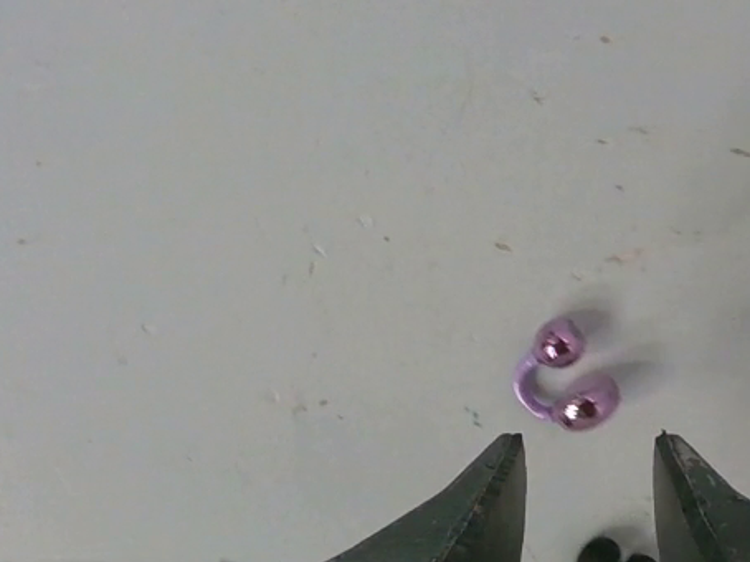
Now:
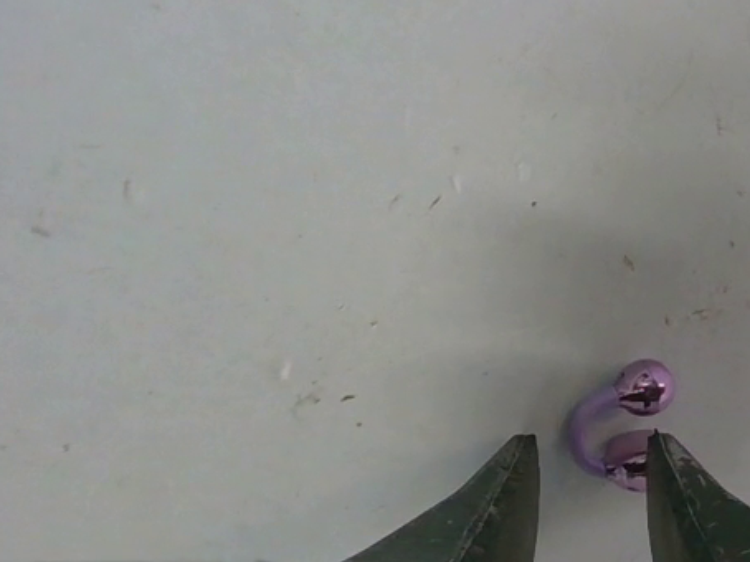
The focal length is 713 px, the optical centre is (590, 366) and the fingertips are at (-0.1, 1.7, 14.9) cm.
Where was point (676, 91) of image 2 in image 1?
[470, 96]
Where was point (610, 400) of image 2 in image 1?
[538, 357]
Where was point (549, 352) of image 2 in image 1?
[466, 334]
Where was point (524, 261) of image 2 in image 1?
[404, 279]
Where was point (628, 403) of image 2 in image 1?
[556, 356]
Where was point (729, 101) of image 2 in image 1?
[536, 73]
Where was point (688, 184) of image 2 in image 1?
[531, 161]
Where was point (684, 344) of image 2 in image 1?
[610, 289]
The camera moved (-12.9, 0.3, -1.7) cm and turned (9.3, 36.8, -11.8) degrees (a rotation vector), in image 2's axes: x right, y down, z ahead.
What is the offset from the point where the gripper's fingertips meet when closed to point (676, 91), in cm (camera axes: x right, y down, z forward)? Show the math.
Same point in image 1: (470, 96)
Lens distortion: small
Corrected for the turn = (470, 96) rotated by (-9.3, -36.8, 11.8) degrees = (-43, 70)
Parallax in x = -43 - 676 = -719 px
Pixels from centre = -43 - 590 = -633 px
Depth = (focal length * move right - pixels from centre * move ahead) / parallax = (713 * (-12.9) - (-633) * (-1.7)) / (-719) = (-9197.7 - 1076.1) / (-719) = -10273.8 / (-719) = 14.3 cm
Right of the camera = (x - centre x) * depth / focal length = (676 - 590) * 14.3 / 713 = 1.7 cm
Down from the camera = (y - centre y) * depth / focal length = (91 - 366) * 14.3 / 713 = -5.5 cm
From the fingertips = (right, down, depth) - fingertips = (1.7, -5.5, 14.3) - (-0.1, 1.7, 14.9) = (1.8, -7.2, -0.6) cm
Would the fingertips close on that exact spot? no
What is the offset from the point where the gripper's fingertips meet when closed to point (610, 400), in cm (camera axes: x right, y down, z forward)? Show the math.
Same point in image 1: (538, 357)
Lens distortion: small
Corrected for the turn = (538, 357) rotated by (-9.3, -36.8, 11.8) degrees = (-41, 420)
Parallax in x = -41 - 610 = -651 px
Pixels from centre = -41 - 590 = -631 px
Depth = (focal length * move right - pixels from centre * move ahead) / parallax = (713 * (-12.9) - (-631) * (-1.7)) / (-651) = (-9197.7 - 1072.7) / (-651) = -10270.4 / (-651) = 15.8 cm
Right of the camera = (x - centre x) * depth / focal length = (610 - 590) * 15.8 / 713 = 0.4 cm
Down from the camera = (y - centre y) * depth / focal length = (400 - 366) * 15.8 / 713 = 0.8 cm
From the fingertips = (right, down, depth) - fingertips = (0.4, 0.8, 15.8) - (-0.1, 1.7, 14.9) = (0.5, -0.9, 0.9) cm
Would the fingertips close on that exact spot? maybe
